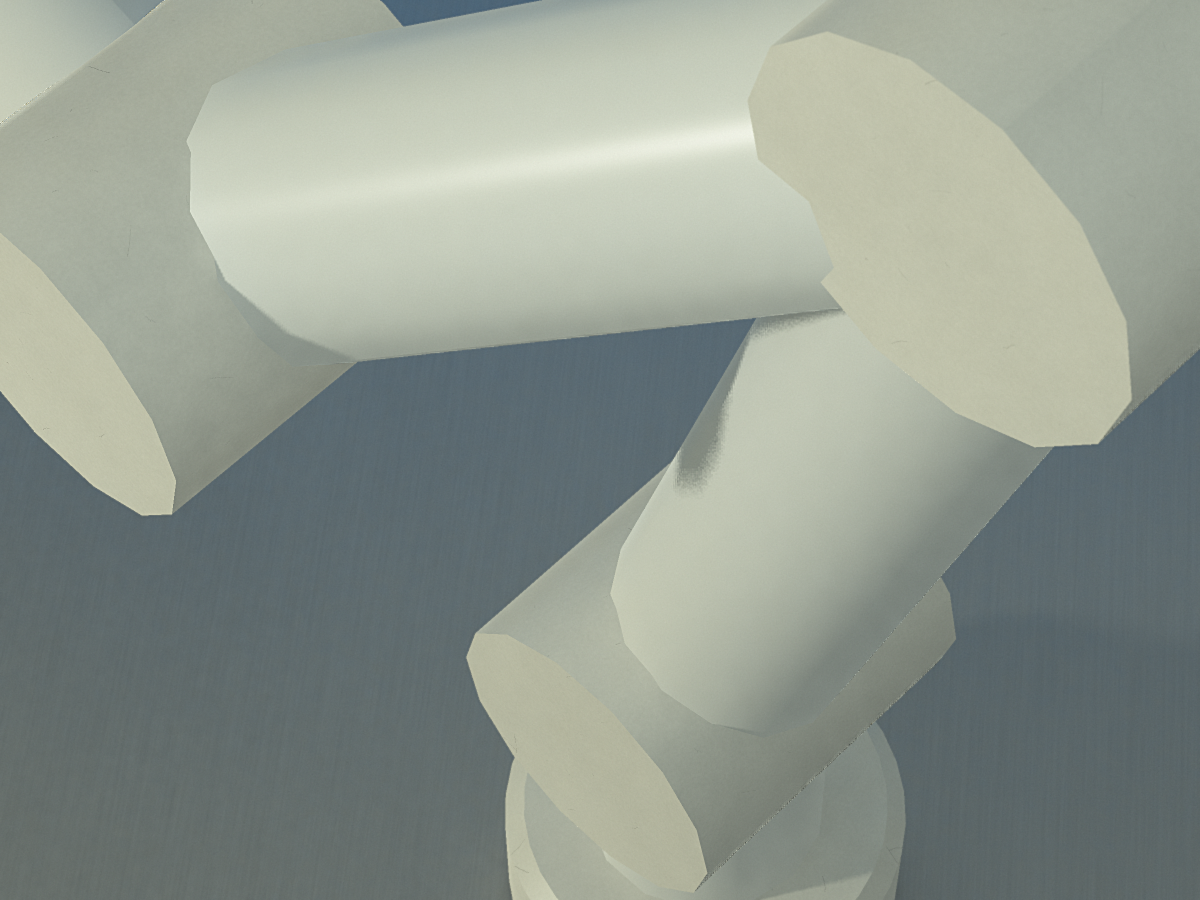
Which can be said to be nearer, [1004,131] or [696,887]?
[1004,131]

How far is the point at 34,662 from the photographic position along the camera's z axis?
786mm

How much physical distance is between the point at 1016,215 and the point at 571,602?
0.24 m

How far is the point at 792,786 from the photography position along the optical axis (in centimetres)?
65.4

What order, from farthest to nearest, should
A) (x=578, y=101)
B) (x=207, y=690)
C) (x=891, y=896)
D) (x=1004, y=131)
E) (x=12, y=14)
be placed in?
(x=207, y=690) > (x=891, y=896) > (x=12, y=14) > (x=578, y=101) > (x=1004, y=131)

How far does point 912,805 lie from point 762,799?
0.406 ft

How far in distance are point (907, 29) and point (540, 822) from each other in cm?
33.8

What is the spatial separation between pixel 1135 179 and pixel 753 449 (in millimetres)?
141

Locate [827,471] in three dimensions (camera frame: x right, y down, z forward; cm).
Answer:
(3.4, 0.3, 52.4)

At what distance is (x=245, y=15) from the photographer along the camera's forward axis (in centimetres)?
53.5

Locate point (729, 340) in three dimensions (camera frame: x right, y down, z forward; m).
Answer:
(0.031, -0.026, 0.829)

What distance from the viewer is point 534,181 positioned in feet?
1.57

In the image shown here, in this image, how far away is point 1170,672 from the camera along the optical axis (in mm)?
782

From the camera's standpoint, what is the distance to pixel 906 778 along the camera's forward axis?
0.77 meters

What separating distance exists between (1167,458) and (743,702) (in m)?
0.22

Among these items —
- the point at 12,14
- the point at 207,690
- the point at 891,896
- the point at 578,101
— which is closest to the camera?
the point at 578,101

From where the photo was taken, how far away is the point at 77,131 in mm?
524

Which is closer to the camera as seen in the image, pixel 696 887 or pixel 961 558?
pixel 696 887

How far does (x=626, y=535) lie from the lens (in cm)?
65.5

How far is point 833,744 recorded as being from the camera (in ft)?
2.16

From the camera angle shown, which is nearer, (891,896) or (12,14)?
(12,14)

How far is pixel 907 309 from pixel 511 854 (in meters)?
0.30

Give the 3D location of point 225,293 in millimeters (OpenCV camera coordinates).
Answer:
(-56, -23, 521)
